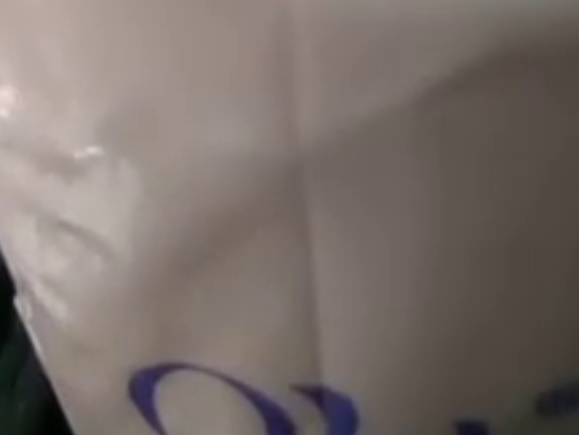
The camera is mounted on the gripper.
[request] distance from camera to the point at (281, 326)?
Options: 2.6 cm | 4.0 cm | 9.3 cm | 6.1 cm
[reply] 6.1 cm
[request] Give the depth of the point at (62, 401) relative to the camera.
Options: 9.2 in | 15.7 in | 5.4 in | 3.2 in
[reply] 3.2 in
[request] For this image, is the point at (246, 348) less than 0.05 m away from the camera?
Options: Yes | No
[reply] No
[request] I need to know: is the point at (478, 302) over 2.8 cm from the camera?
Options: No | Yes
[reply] Yes
